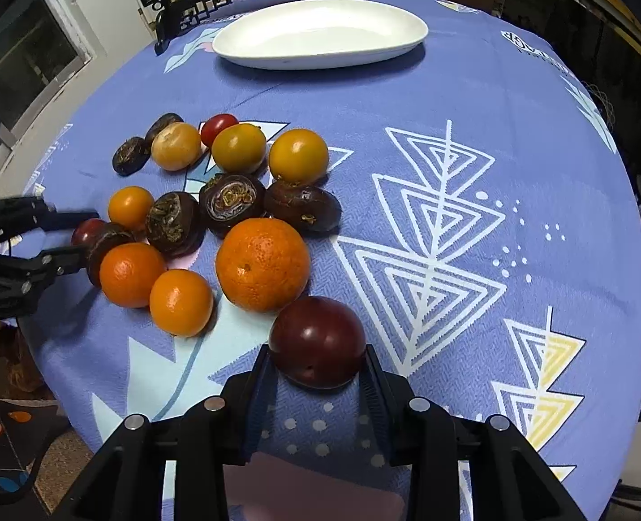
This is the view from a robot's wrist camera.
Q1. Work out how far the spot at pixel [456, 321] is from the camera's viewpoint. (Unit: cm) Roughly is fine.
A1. About 13 cm

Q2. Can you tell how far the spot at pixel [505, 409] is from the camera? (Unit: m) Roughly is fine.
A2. About 0.11 m

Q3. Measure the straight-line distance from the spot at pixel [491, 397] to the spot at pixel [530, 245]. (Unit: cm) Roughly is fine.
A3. About 10 cm

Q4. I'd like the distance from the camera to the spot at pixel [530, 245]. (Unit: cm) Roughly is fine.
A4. About 14 cm

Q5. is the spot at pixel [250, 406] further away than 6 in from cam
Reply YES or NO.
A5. NO

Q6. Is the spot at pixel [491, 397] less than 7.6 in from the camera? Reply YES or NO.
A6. YES

